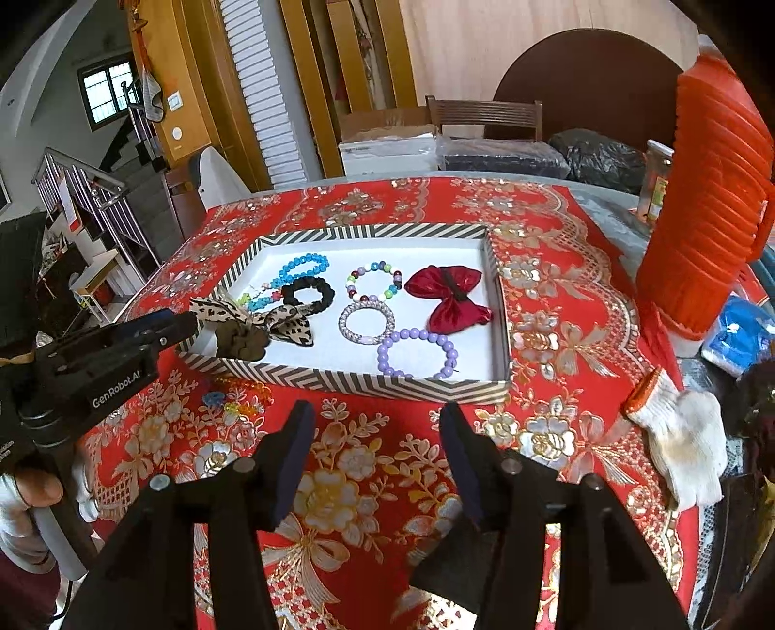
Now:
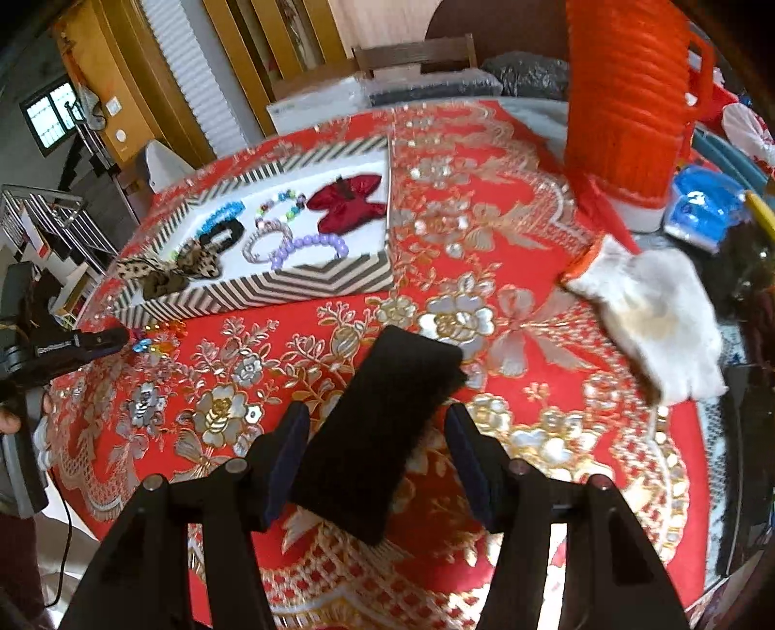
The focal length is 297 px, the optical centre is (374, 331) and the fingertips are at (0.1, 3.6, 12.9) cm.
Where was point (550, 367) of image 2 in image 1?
[608, 483]
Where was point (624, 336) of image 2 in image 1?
[661, 460]
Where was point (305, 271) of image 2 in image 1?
[434, 384]
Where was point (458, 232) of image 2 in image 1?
[551, 352]
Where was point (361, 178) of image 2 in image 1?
[464, 271]
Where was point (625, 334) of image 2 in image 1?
[662, 458]
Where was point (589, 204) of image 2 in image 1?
[650, 333]
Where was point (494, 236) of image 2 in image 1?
[578, 360]
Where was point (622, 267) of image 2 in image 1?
[670, 403]
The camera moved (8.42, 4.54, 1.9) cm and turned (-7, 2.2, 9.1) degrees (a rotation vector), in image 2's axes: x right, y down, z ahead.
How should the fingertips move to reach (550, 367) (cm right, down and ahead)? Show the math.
In image 1: (608, 483)
Lens distortion: too large to triangulate
Depth by eye ~ 14.9 cm
Right of the camera ~ 10.2 cm
Down from the camera ~ 2.1 cm
From the fingertips = (right, down, depth) - fingertips = (10.2, 2.1, 14.9) - (0.1, 3.6, 12.9) = (10.1, -1.5, 2.0) cm
Would the fingertips close on that exact spot? no
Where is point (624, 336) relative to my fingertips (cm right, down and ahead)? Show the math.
In image 1: (661, 460)
Lens distortion: too large to triangulate
Depth by eye ~ 13.3 cm
Right of the camera ~ 15.2 cm
Down from the camera ~ 0.3 cm
From the fingertips = (right, down, depth) - fingertips = (15.2, 0.3, 13.3) - (0.1, 3.6, 12.9) = (15.1, -3.3, 0.4) cm
Would the fingertips close on that exact spot? no
